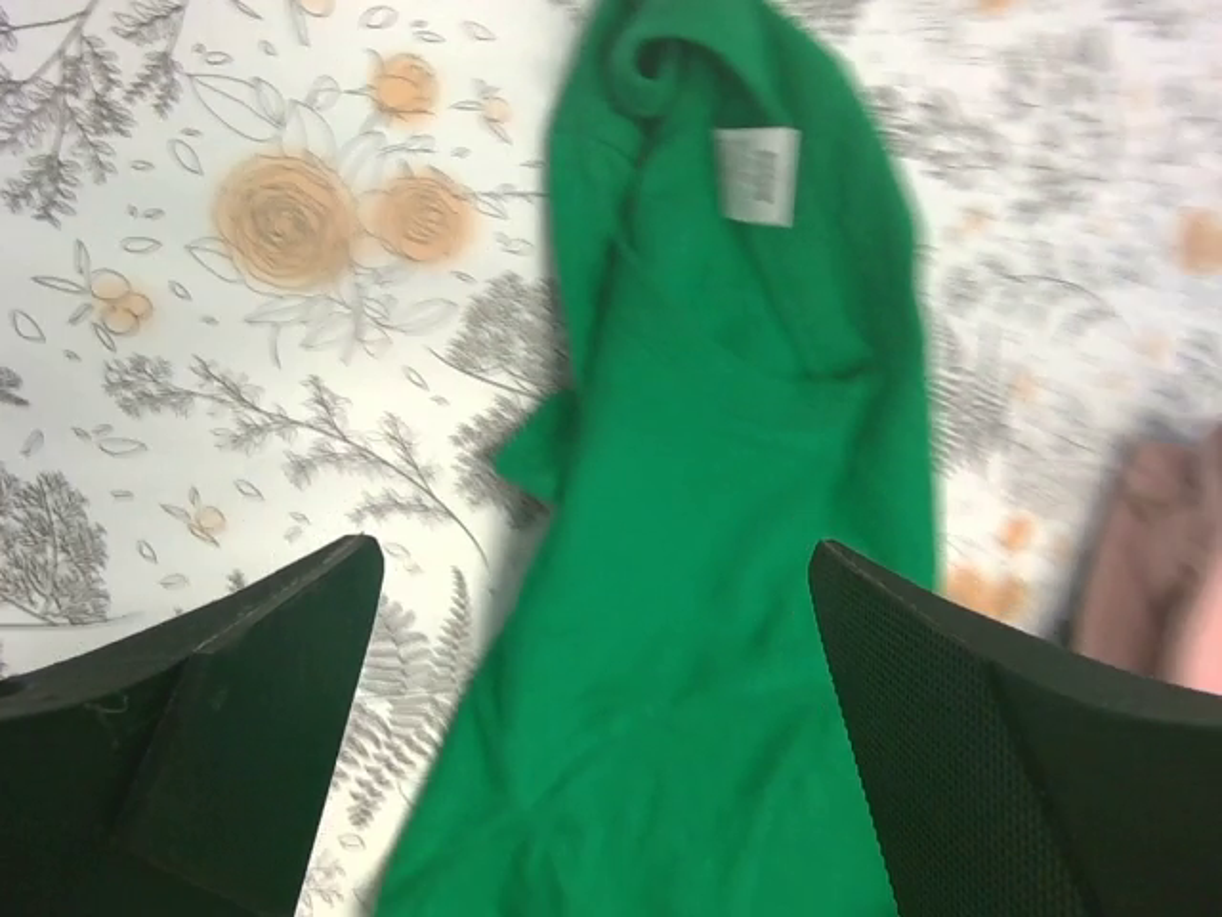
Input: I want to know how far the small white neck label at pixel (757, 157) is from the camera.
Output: Around 25.3 cm
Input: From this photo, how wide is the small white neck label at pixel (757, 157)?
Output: Around 2.5 cm
